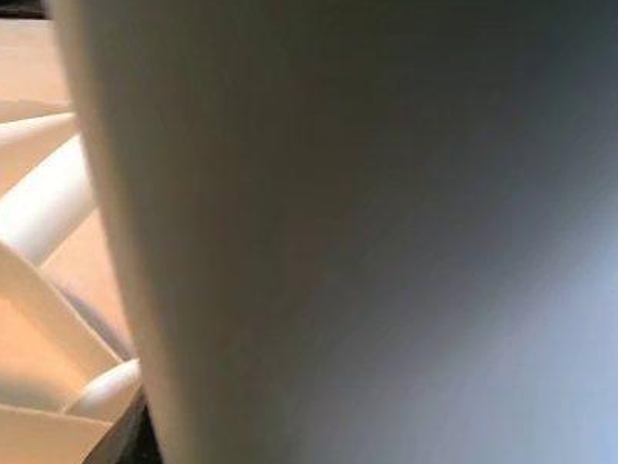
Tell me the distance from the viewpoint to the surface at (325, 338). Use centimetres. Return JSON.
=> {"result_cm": 4.9}
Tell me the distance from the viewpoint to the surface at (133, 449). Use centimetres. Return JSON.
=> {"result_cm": 6.5}
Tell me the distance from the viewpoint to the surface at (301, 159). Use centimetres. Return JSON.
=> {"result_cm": 4.4}
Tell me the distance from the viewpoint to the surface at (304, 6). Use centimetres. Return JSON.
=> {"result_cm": 4.1}
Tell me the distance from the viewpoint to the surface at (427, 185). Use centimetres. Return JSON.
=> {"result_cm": 4.4}
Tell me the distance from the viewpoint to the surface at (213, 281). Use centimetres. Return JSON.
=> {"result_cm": 5.0}
